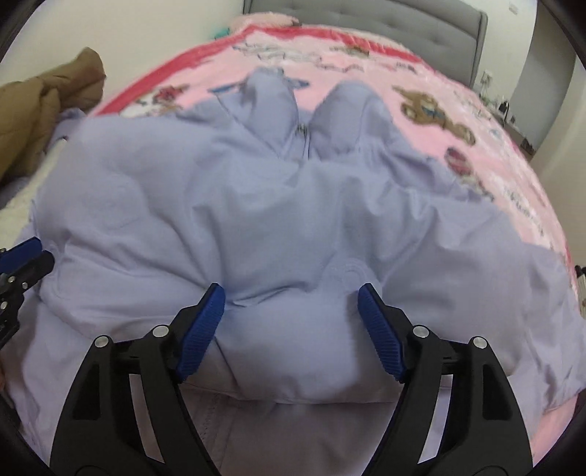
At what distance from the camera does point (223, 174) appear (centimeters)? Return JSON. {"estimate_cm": 12.1}
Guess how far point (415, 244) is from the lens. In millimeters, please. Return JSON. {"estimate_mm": 120}
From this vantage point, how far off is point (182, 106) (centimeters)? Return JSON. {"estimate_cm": 28.0}
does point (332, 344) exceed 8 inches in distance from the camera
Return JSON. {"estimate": false}
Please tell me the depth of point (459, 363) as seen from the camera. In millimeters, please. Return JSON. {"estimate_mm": 52}
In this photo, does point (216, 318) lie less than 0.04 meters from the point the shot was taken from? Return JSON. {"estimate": false}
